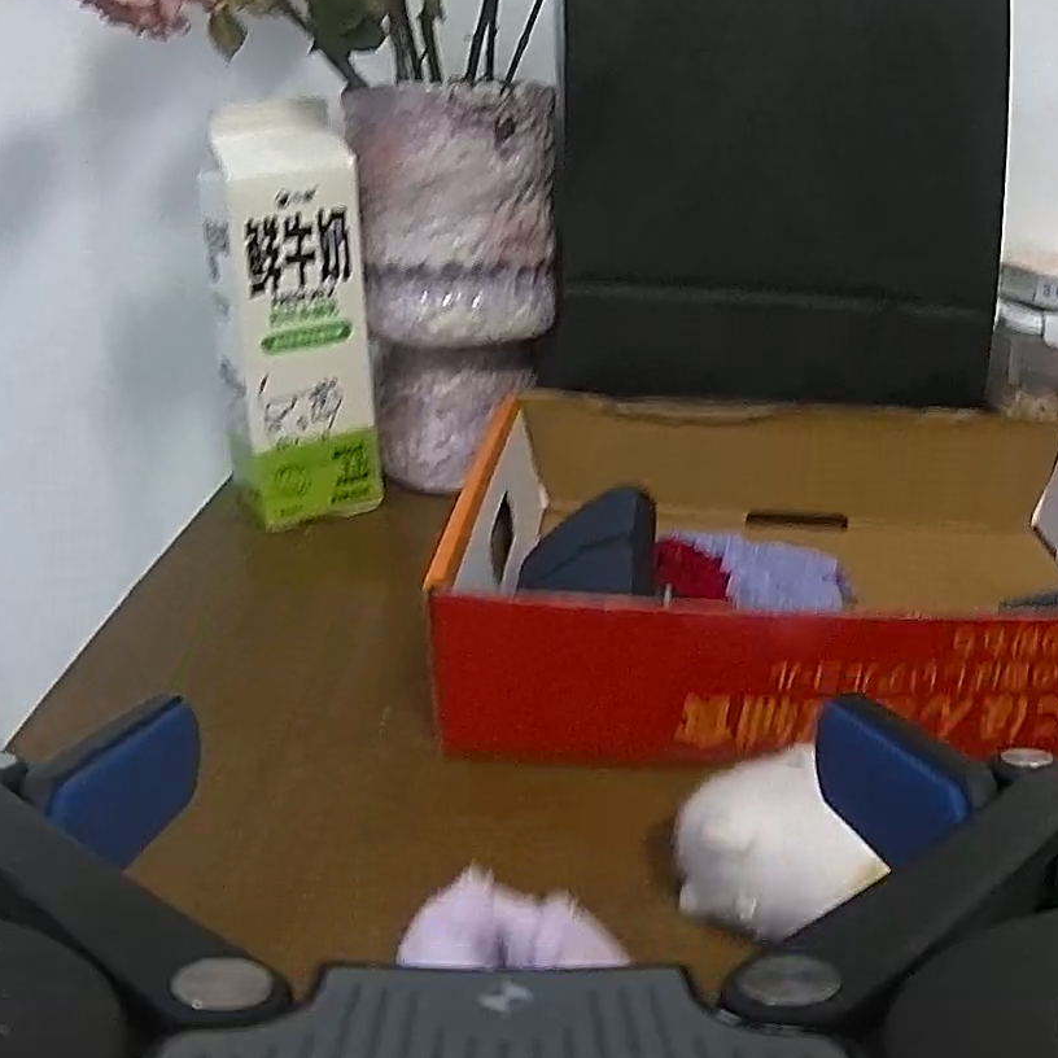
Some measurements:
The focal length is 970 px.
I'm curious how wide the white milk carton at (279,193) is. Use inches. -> 3.1 in
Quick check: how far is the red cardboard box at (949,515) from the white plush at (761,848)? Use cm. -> 34.2 cm
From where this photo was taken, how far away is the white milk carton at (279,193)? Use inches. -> 18.8 in
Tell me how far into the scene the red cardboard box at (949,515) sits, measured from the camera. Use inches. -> 20.3 in
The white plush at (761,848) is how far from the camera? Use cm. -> 23.9 cm
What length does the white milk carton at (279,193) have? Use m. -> 0.233 m
